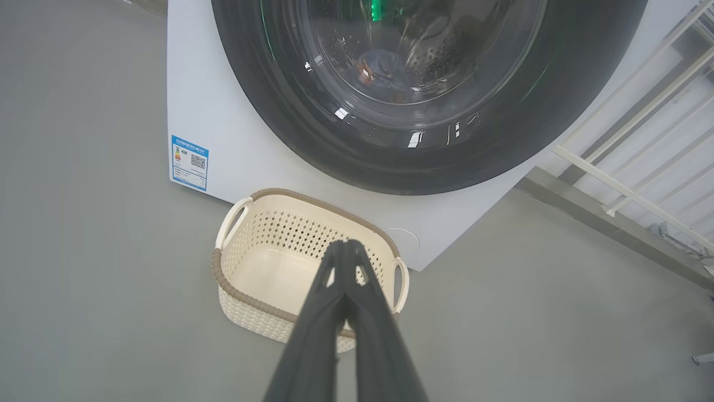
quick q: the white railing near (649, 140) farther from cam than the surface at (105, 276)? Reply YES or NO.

YES

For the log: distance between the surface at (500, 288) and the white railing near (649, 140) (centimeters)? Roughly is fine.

132 cm

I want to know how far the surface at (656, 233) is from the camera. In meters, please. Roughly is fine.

1.68 m

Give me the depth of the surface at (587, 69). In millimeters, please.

338 mm

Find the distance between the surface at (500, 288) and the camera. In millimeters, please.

823 mm

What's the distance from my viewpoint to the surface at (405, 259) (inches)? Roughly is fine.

26 in

